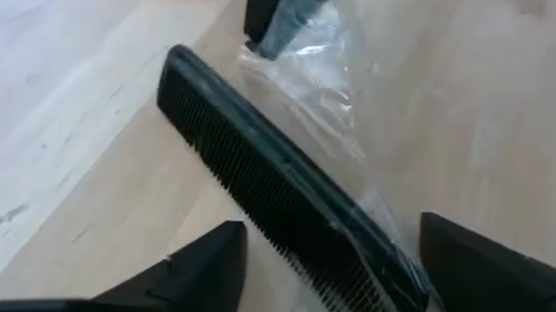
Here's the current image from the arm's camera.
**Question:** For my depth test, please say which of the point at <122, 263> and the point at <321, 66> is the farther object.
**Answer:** The point at <321, 66> lies farther out.

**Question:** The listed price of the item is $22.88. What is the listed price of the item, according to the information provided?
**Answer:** The listed price of the item is $22.88.

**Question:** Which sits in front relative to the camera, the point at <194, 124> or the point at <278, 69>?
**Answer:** The closer one is the point at <194, 124>.

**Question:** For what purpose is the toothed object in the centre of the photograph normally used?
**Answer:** It is normally used for untangling and styling hair.

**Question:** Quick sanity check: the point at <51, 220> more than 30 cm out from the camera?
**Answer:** No.

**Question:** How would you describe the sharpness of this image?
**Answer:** The image is somewhat soft and blurry, with little fine detail.

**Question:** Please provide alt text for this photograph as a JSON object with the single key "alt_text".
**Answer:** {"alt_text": "A black comb partly inside a clear plastic wrapper, above a pale wooden surface, with dark gripper fingers at the edges of the view."}

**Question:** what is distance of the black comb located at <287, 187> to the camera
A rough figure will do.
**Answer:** Maybe 10 cm.

